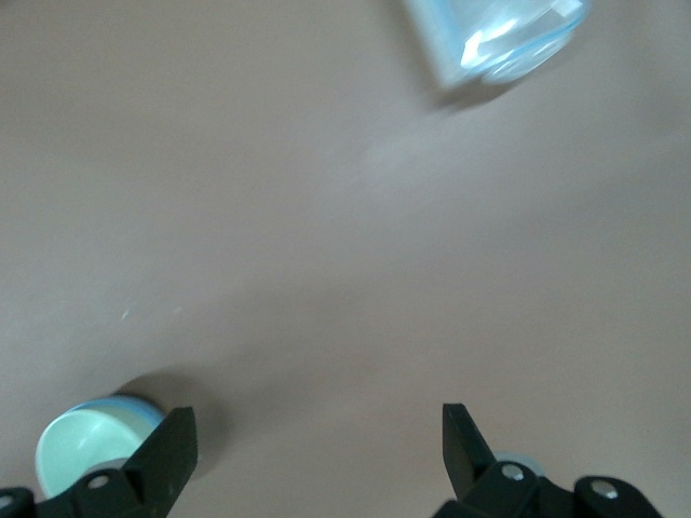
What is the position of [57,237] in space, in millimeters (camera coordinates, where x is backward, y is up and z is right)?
(-466, 26, -327)

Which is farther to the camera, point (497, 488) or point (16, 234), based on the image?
point (16, 234)

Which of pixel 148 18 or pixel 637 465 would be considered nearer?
pixel 148 18

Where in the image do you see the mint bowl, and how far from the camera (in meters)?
(81, 448), 0.442 meters

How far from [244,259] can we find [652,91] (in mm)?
499

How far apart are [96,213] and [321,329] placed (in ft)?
0.933

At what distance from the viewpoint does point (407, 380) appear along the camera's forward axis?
1.608ft

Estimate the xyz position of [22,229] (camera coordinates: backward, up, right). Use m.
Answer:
(-0.465, 0.035, -0.367)

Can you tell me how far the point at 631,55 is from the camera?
1.516 feet

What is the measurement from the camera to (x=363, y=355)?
487 mm

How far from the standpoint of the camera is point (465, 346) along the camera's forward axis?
1.600 ft

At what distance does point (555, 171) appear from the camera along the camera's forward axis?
1.554 feet

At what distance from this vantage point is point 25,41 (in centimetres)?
44.6

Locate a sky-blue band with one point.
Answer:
(112, 400)

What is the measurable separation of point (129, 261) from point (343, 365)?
0.272 meters

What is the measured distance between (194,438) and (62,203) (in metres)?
0.431

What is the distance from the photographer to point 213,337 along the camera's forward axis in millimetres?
482

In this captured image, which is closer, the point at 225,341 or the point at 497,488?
the point at 497,488

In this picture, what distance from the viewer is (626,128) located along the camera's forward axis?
0.471m
